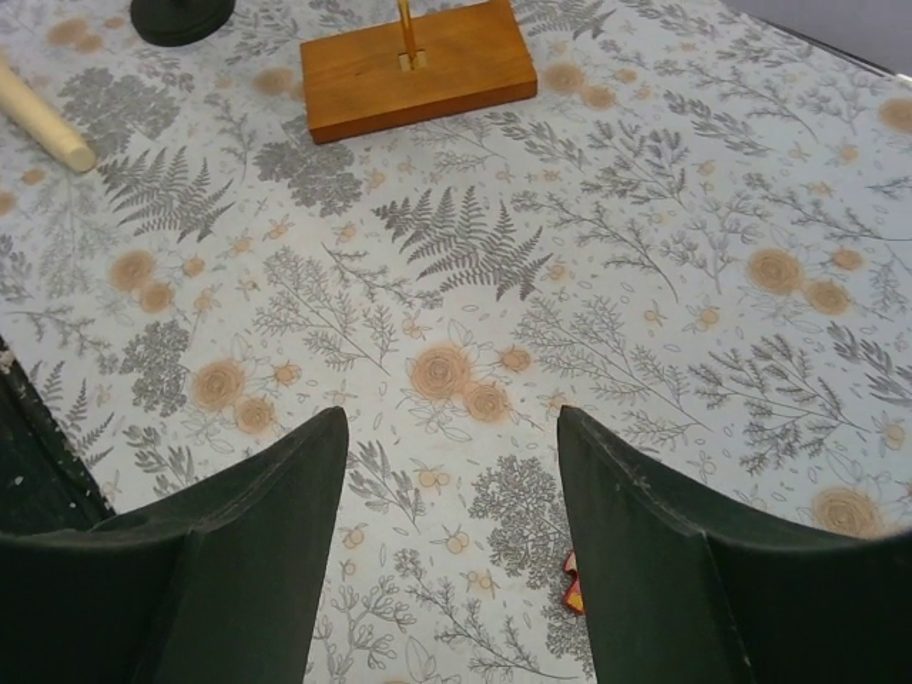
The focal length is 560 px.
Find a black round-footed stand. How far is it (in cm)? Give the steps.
Position in the image: (163, 22)
Edge pixels: (133, 23), (224, 23)
Size in the image = 224 - 133 = 91 px
Actual size ≈ 10.0 cm
Distance = focal length * actual size / size in the image = 560 * 10.0 / 91 = 61.5 cm
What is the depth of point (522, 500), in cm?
37.1
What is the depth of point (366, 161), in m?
0.505
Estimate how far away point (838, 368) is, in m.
0.387
